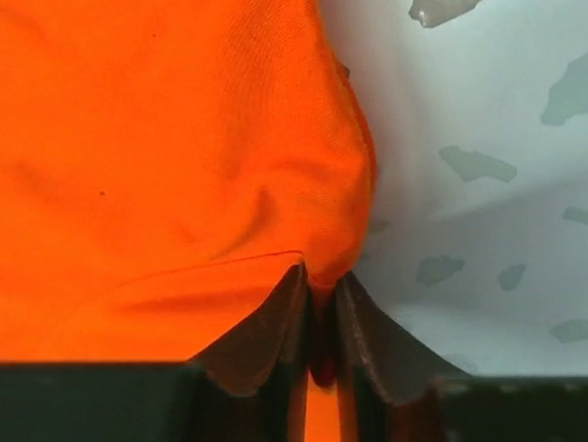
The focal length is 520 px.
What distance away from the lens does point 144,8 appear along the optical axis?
5.75 inches

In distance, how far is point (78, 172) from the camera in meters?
0.18

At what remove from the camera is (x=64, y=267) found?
191mm

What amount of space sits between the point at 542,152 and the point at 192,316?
0.12 metres

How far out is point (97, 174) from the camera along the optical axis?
173 millimetres

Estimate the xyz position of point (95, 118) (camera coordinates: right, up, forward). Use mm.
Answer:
(-62, 32, 166)

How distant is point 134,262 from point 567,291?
0.13 meters

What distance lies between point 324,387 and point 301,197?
0.181ft

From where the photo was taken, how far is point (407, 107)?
12.7cm

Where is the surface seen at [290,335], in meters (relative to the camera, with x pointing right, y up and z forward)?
(-0.001, -0.021, 0.094)

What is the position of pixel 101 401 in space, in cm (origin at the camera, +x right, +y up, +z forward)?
(-1.2, -1.1, 3.3)

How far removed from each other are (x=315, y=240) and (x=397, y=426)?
97 millimetres

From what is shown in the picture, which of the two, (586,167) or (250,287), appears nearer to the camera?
(586,167)

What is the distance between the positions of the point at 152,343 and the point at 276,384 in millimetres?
118

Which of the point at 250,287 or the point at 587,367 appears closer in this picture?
the point at 587,367

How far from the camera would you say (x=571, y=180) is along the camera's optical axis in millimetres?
115

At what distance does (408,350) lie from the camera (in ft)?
0.28

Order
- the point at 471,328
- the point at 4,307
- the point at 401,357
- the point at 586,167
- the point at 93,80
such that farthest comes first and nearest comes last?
the point at 4,307 → the point at 93,80 → the point at 471,328 → the point at 586,167 → the point at 401,357

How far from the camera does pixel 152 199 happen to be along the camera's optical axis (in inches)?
6.54

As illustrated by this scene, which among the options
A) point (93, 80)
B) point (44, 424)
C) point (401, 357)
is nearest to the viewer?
point (44, 424)

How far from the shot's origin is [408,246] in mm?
140

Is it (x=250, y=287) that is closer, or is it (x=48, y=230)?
(x=250, y=287)

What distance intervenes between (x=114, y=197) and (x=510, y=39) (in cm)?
12.7
